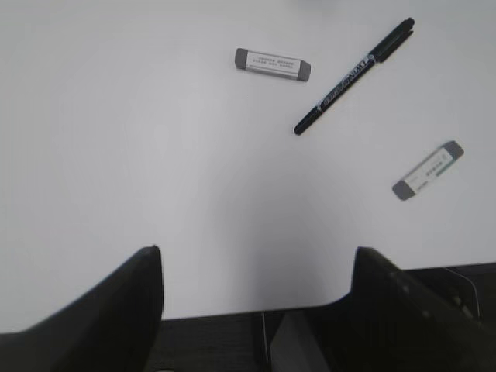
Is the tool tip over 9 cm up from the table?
Yep.
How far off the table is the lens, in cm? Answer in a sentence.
It's 33.0 cm up.
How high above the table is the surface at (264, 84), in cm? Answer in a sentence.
It's 0.0 cm up.
